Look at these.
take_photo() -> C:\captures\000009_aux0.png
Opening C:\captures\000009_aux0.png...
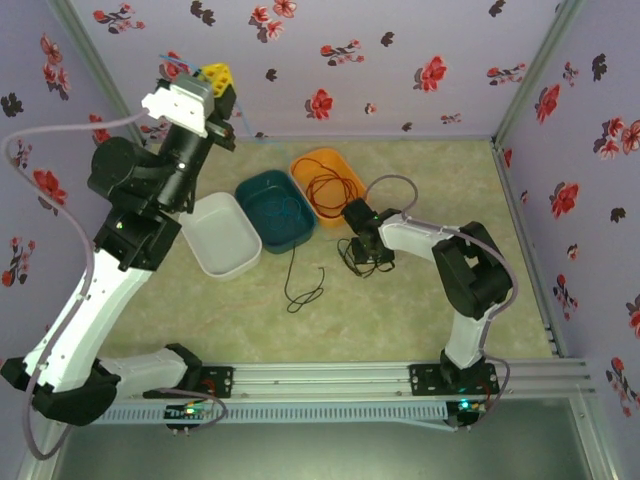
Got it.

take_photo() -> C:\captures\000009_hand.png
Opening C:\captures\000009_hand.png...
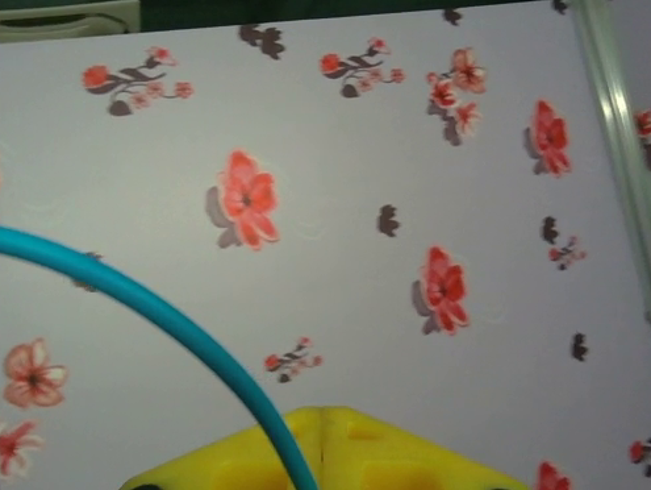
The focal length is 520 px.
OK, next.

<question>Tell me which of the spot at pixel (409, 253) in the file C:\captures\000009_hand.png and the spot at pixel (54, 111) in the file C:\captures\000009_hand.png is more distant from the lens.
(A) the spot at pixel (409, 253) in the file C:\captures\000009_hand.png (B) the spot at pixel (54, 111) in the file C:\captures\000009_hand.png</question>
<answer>A</answer>
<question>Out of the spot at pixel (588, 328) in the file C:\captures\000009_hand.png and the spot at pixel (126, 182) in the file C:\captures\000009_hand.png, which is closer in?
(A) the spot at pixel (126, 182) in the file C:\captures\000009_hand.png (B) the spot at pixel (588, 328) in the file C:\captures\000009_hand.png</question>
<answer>A</answer>
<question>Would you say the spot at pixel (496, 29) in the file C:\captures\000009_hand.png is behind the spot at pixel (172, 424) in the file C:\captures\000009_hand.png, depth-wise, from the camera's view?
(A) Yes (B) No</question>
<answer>A</answer>
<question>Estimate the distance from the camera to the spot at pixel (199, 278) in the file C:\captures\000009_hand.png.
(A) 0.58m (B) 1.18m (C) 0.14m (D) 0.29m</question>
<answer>A</answer>
